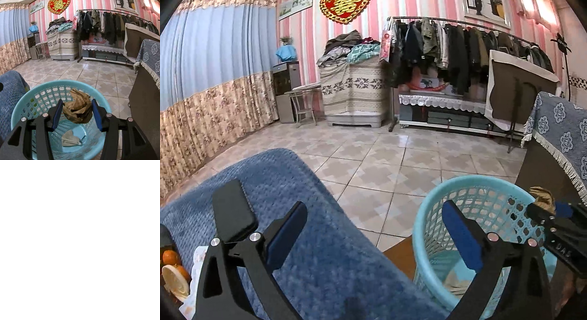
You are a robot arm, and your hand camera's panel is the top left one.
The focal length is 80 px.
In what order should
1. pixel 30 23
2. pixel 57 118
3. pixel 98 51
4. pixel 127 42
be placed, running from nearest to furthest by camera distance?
pixel 57 118, pixel 127 42, pixel 98 51, pixel 30 23

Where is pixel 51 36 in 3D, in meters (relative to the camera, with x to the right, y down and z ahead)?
(-0.740, -1.149, 1.669)

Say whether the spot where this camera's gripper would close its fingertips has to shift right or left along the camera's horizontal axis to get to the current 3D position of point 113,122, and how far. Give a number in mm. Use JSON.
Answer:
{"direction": "right", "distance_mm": 38}

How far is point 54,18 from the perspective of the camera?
173.8cm

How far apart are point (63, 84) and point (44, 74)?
1.314m

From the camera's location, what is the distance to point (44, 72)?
1.444 meters

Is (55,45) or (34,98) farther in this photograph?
(55,45)

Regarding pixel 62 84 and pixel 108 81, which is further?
pixel 108 81

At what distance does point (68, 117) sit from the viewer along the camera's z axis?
99 mm

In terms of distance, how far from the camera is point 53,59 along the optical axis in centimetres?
210.3

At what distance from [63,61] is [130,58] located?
5.427 ft

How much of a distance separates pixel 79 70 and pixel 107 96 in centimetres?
79.8

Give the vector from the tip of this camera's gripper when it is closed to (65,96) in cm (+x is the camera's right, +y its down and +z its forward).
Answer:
(-5.1, 2.4, 15.0)

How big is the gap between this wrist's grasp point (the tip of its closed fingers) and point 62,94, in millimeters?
157

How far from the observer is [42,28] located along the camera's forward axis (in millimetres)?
2019

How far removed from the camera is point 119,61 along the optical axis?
165.3 centimetres

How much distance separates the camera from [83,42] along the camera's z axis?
184.8cm

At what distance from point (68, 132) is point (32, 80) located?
128.8 cm

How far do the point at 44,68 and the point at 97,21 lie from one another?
1575 millimetres

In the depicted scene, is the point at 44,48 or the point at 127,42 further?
the point at 44,48

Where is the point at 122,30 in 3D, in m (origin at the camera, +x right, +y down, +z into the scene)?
(0.896, -1.013, 1.136)

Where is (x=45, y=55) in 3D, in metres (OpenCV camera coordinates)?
(-1.167, -0.837, 2.269)

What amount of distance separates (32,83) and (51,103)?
1.109 metres

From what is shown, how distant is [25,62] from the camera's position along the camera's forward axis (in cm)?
234.6

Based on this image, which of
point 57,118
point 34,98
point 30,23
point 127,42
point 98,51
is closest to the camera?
point 57,118

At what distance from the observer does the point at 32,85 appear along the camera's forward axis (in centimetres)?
107.7

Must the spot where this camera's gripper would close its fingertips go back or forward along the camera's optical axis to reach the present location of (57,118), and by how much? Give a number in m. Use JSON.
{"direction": "back", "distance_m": 0.049}
